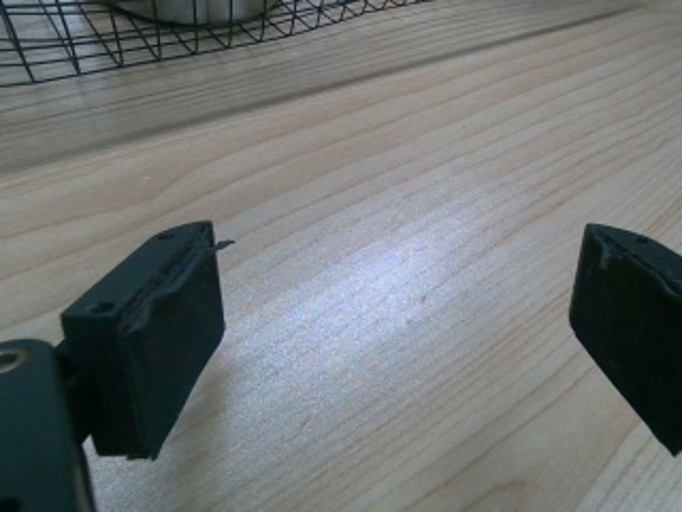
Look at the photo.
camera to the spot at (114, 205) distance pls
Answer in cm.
14.0 cm or so.
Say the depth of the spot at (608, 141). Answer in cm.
The depth is 20.0 cm.
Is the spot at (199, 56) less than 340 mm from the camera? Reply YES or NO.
YES
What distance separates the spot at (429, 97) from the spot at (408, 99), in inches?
They're about 0.4 in apart.
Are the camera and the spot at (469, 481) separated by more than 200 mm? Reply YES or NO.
NO
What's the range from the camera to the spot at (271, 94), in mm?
It's 177 mm away.
